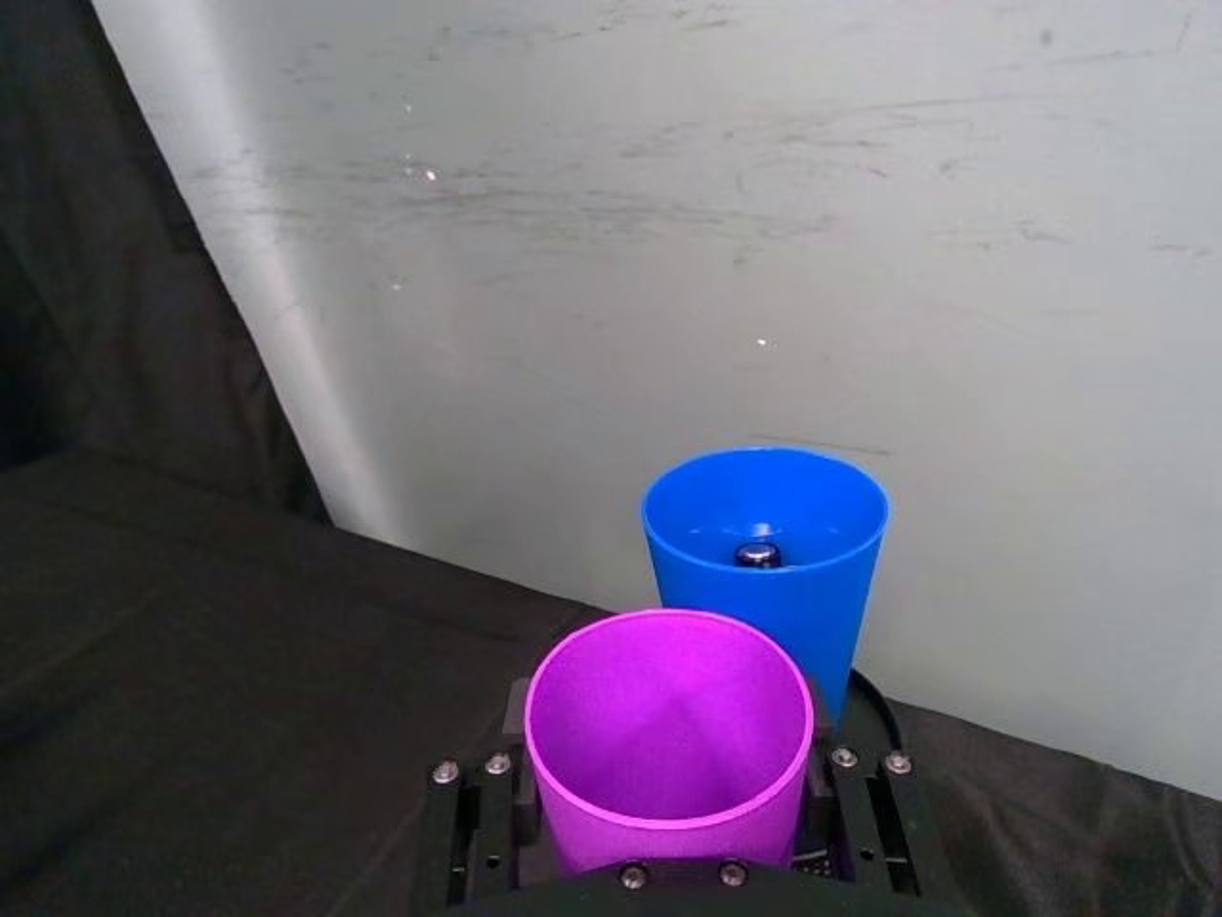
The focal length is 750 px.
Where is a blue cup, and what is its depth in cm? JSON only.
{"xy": [799, 501], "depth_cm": 23.8}
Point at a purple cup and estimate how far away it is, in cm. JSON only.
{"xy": [669, 717], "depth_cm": 14.3}
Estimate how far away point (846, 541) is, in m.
0.221
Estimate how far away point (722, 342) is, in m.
0.634
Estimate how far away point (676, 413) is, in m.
0.696
